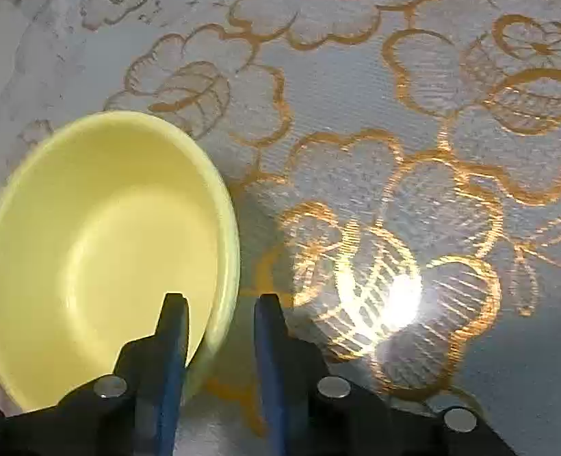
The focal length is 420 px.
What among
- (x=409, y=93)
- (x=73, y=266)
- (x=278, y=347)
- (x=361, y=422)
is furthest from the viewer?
(x=73, y=266)

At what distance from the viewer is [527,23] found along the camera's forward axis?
136mm

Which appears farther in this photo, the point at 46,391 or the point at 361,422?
the point at 46,391

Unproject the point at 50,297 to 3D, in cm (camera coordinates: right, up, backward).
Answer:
(-9.8, -3.2, -16.1)

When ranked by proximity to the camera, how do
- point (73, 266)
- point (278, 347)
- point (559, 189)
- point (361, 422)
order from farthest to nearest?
point (73, 266) → point (559, 189) → point (278, 347) → point (361, 422)

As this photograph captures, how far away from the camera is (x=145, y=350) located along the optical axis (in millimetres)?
92

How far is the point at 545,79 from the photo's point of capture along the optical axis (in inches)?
5.07

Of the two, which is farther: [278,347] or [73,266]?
[73,266]

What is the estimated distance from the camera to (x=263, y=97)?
175mm

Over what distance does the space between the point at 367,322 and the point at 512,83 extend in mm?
102

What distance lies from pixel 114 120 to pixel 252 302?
8.4cm

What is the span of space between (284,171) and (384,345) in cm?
7.4

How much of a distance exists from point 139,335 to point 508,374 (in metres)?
0.13

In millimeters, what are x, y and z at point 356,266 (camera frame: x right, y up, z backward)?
(26, -13, -140)

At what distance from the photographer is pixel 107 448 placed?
64mm

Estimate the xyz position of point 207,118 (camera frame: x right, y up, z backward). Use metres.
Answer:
(-0.032, 0.049, -0.183)

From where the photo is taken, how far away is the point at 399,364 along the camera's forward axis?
125 mm

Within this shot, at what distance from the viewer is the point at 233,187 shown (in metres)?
0.17

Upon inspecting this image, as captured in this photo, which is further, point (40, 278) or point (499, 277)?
point (40, 278)

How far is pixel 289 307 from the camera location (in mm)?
145

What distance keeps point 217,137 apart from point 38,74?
0.630 feet

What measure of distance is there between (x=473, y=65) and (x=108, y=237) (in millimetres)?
166

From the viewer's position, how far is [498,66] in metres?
0.14
